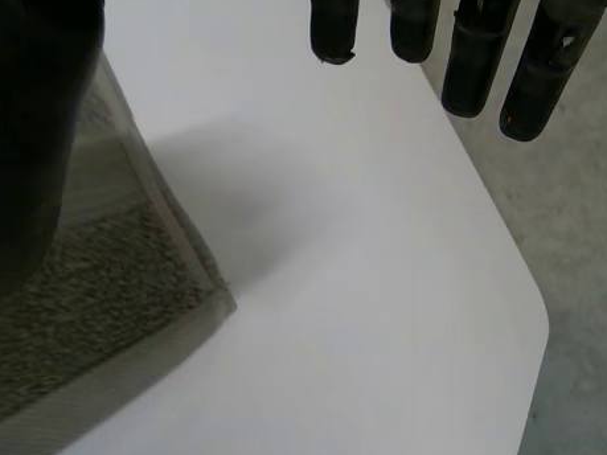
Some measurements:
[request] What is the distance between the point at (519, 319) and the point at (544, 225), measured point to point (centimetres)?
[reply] 12.1 cm
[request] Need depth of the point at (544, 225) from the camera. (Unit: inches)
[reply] 23.3 in
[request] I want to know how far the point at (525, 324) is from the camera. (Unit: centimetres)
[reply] 54.8 cm
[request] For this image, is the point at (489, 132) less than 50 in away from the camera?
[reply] yes
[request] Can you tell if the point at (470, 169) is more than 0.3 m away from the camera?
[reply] yes
